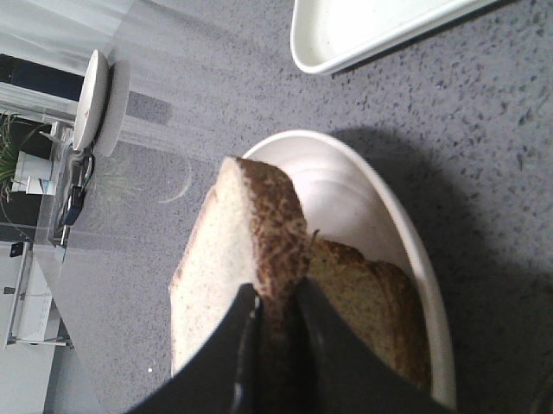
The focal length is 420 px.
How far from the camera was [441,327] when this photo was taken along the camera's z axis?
123 millimetres

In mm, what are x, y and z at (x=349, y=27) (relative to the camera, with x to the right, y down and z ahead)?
(36, -89, 222)

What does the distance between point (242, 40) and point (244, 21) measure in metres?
0.017

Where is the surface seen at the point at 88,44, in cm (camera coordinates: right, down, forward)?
(-46.5, -37.4, 104.0)

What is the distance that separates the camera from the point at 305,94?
25.3 centimetres

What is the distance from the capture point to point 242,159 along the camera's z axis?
128 millimetres

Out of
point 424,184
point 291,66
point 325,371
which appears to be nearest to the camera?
point 325,371

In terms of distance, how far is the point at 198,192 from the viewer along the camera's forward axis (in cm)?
37.6

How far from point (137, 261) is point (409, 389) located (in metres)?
0.473

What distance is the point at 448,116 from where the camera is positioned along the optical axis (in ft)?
0.539

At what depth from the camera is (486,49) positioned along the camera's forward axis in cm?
15.5

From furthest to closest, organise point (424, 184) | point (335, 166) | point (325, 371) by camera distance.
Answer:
point (335, 166)
point (424, 184)
point (325, 371)

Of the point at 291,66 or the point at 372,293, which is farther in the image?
the point at 291,66

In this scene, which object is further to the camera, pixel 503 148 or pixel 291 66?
pixel 291 66

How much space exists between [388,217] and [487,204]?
0.117 ft

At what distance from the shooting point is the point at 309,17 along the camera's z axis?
0.800ft

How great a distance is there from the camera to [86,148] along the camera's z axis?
98.9cm

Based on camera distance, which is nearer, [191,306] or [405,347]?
[405,347]

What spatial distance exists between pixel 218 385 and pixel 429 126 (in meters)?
0.138

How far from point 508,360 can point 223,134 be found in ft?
0.880

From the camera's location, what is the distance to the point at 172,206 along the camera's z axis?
1.406 feet

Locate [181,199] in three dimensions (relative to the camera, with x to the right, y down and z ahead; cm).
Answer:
(-9.4, 0.2, 40.8)

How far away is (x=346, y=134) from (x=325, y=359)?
0.155m
